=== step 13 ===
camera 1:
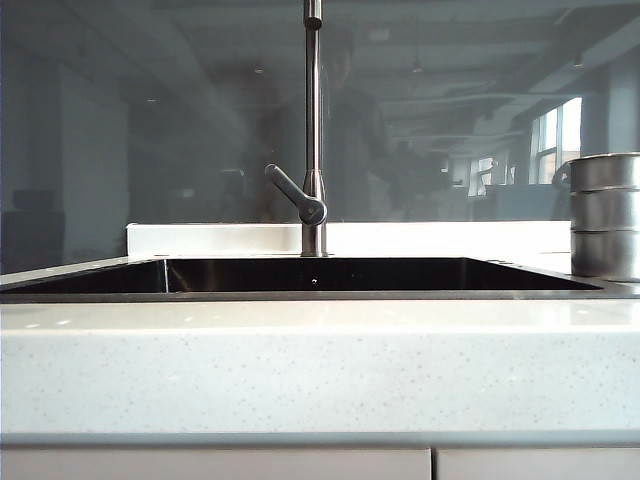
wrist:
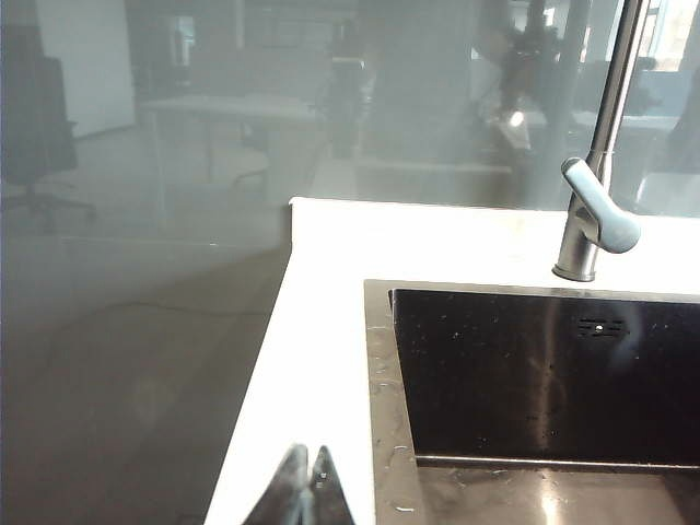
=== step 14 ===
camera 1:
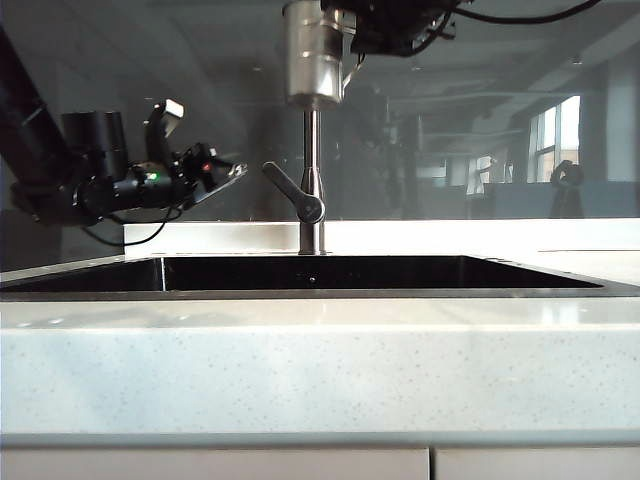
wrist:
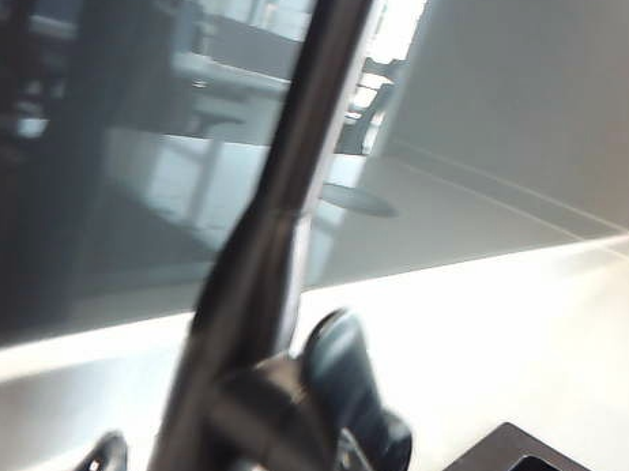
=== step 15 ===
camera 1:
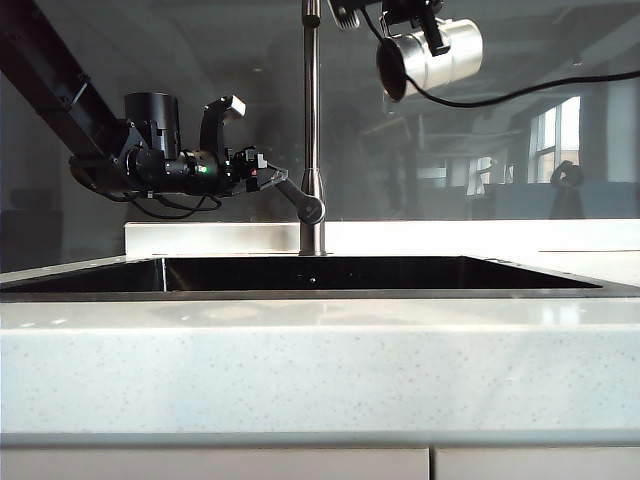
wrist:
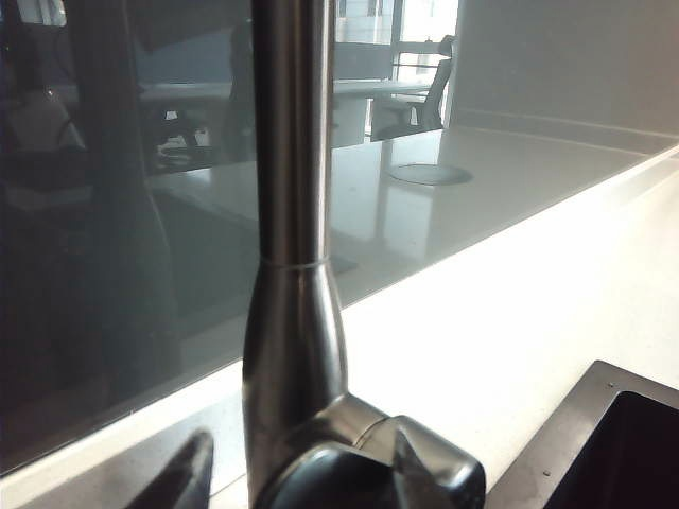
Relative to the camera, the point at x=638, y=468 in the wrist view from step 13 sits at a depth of 57.2cm.
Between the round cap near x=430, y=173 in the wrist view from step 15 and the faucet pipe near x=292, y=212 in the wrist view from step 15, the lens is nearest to the faucet pipe.
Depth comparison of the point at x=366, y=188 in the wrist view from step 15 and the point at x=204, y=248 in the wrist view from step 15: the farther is the point at x=366, y=188 in the wrist view from step 15.
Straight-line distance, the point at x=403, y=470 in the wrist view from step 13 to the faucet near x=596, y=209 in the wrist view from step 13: 34.5cm.
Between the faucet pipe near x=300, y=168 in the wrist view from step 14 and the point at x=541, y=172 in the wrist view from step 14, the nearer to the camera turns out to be the faucet pipe near x=300, y=168 in the wrist view from step 14.
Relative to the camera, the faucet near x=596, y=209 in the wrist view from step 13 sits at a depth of 48.3cm.
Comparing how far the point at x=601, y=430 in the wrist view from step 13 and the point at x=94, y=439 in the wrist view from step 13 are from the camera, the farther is the point at x=94, y=439 in the wrist view from step 13.
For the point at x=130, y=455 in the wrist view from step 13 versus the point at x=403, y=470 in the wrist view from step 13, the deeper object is the point at x=130, y=455 in the wrist view from step 13.
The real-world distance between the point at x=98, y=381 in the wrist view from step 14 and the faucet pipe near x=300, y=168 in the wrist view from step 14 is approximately 13.7cm.
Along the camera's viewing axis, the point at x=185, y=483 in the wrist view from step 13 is 77.9cm out.
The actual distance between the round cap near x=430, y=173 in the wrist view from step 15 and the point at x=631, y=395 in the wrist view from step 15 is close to 20.5cm.
